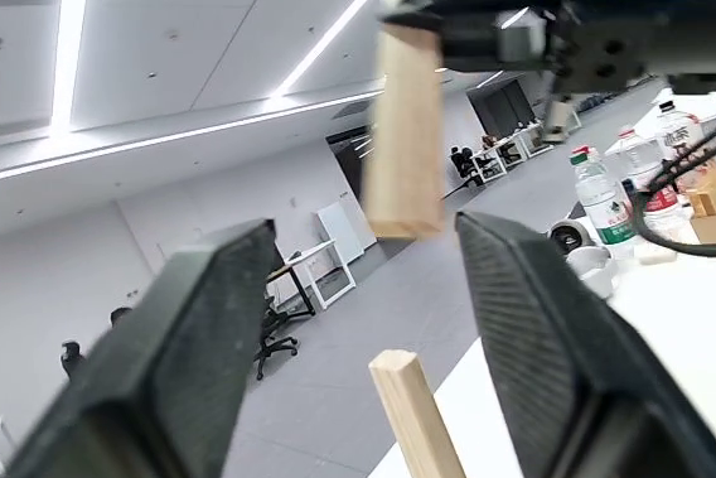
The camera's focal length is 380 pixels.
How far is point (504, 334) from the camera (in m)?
0.075
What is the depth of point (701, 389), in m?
0.395
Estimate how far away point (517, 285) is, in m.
0.070
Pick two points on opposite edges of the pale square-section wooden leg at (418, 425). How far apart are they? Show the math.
Real size ≈ 3.2 cm
Endpoints: (396, 435), (440, 417)
Size in pixels = √((440 − 396)² + (435 − 417)²) = 48 px
